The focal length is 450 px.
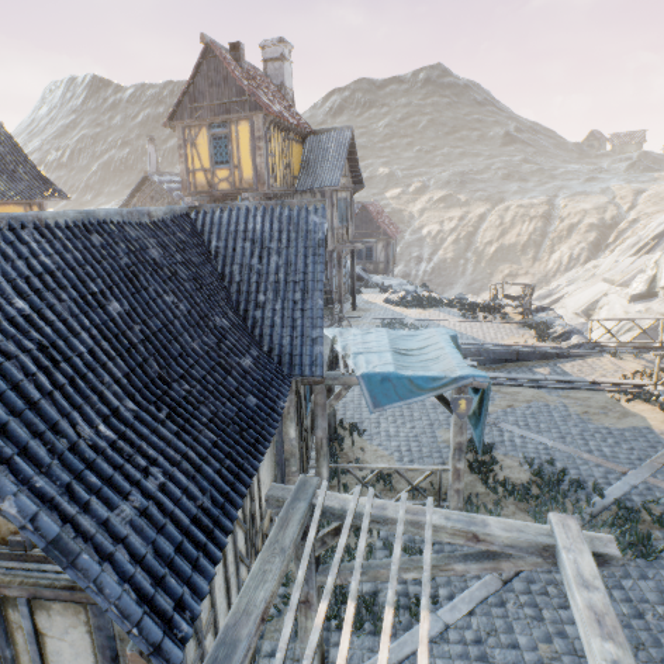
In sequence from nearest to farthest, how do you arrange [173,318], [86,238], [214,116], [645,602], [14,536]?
[14,536], [86,238], [173,318], [645,602], [214,116]

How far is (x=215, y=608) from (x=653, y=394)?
48.4 ft

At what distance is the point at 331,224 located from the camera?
22738mm

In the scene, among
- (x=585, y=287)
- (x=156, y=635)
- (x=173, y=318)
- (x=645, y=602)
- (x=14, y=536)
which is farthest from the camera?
(x=585, y=287)

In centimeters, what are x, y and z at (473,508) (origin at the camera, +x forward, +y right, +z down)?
(955, 279, 353)

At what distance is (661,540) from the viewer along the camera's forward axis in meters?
9.17

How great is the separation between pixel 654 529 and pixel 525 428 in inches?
160

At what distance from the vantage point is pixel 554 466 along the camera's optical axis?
1150 centimetres

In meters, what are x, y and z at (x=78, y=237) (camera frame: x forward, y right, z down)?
(5.44, -3.27, -1.23)

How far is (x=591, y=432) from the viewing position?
13.1 metres

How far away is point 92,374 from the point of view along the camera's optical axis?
167 inches

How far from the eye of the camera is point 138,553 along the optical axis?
3278mm

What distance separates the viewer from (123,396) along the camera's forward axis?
14.3 feet

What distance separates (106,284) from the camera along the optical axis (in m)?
5.38

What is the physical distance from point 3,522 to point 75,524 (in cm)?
140

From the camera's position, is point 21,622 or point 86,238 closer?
point 21,622

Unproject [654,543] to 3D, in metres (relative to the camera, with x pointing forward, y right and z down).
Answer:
(9.09, 5.87, 3.87)

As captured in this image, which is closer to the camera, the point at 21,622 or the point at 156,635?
the point at 156,635

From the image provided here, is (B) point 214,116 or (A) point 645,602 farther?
(B) point 214,116

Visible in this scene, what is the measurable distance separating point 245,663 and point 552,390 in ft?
47.5

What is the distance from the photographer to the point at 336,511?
531cm

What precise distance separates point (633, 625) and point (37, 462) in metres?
8.64

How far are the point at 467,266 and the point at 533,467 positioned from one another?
185 feet
